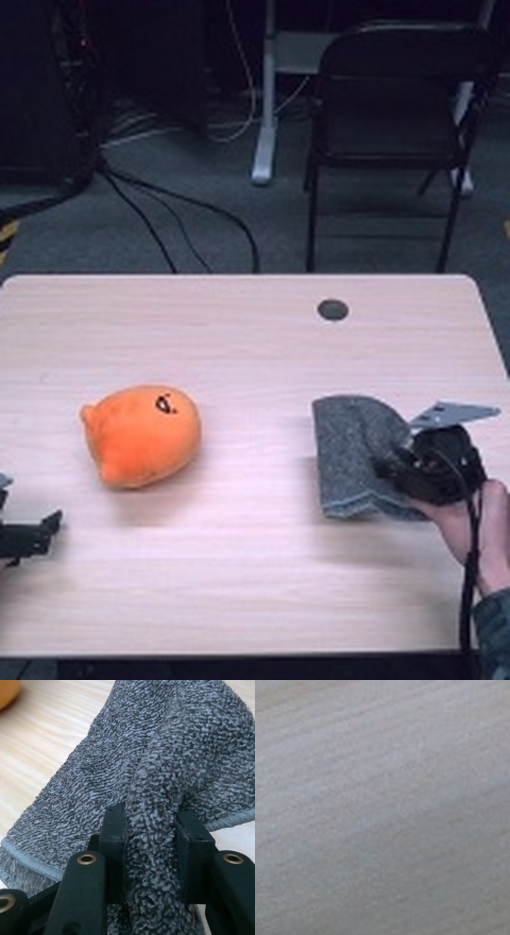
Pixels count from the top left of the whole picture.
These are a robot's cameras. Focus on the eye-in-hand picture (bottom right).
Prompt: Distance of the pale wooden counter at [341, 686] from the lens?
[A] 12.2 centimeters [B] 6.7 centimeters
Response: A

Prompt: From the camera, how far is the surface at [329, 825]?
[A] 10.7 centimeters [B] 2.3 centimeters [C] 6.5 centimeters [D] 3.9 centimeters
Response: A

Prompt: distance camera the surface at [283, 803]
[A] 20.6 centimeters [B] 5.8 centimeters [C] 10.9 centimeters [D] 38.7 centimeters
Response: C

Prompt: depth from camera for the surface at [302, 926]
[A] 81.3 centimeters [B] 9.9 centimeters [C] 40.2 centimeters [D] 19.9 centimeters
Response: B

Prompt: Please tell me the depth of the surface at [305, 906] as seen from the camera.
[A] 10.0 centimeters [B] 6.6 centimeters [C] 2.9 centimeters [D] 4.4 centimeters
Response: A

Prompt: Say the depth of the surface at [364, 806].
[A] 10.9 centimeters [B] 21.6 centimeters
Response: A

